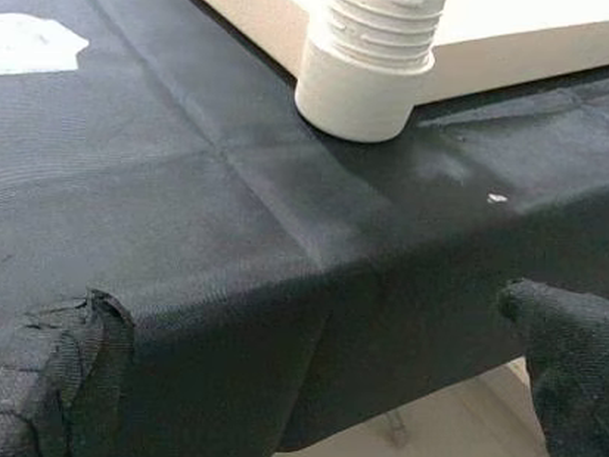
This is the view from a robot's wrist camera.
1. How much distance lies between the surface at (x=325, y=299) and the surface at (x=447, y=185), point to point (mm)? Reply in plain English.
The distance of the surface at (x=325, y=299) from the surface at (x=447, y=185) is about 85 mm.
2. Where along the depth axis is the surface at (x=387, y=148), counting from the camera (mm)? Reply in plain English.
Relative to the camera, the surface at (x=387, y=148) sits at a depth of 264 mm.
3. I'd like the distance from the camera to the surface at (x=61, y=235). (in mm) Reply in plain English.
Measured from the camera, the surface at (x=61, y=235) is 178 mm away.
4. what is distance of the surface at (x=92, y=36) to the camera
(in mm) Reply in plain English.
Looking through the camera, the surface at (x=92, y=36) is about 279 mm away.
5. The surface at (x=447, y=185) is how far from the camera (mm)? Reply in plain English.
The surface at (x=447, y=185) appears at a camera distance of 252 mm.
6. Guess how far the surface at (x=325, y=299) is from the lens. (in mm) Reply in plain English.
The distance from the camera to the surface at (x=325, y=299) is 200 mm.
